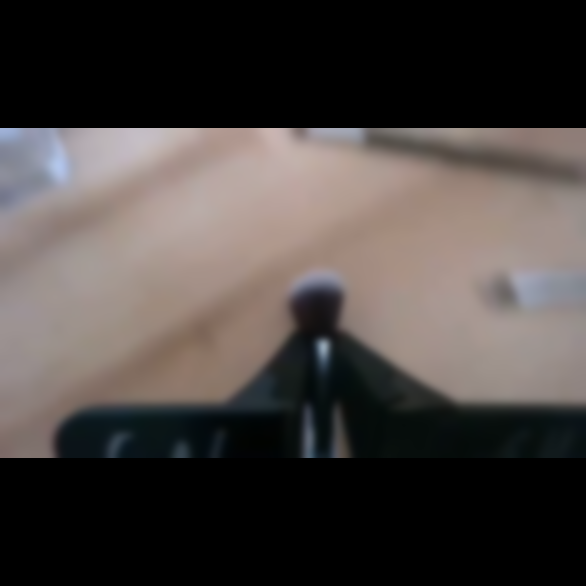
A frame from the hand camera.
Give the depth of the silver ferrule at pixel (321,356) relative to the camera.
About 3.7 inches.

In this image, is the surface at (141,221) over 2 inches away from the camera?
Yep.

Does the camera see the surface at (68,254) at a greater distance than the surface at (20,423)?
Yep.

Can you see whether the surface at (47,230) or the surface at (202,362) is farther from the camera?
The surface at (47,230).

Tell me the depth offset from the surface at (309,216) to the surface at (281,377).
About -2.3 inches.

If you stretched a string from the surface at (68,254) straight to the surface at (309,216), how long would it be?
About 4.2 inches.

